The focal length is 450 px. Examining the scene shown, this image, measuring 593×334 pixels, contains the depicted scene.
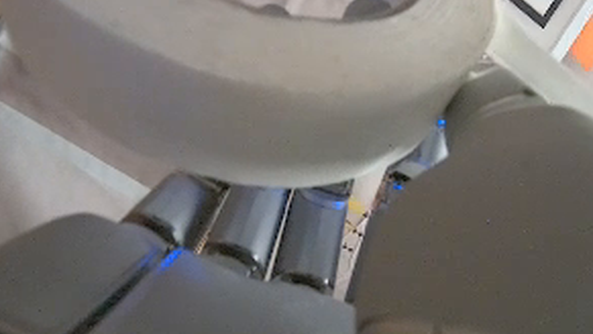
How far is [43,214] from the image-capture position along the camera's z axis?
482 mm

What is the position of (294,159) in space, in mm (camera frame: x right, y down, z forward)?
(0, -1, 83)

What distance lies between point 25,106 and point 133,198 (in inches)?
5.06

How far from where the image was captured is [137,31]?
7.4 centimetres

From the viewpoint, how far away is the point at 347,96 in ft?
0.257

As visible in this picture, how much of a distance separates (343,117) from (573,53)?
56.2cm

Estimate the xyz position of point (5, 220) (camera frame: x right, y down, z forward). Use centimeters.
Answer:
(-29.4, 5.1, 47.9)

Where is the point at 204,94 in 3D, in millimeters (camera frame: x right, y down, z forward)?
(-15, -11, 76)

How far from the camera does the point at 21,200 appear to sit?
477 millimetres

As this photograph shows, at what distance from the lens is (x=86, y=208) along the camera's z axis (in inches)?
19.17

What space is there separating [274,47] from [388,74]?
0.021m

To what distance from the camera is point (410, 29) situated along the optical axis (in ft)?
0.293

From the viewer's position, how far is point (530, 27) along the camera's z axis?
20.06 inches

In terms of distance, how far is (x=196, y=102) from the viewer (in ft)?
0.252

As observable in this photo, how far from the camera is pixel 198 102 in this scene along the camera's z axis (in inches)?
3.02
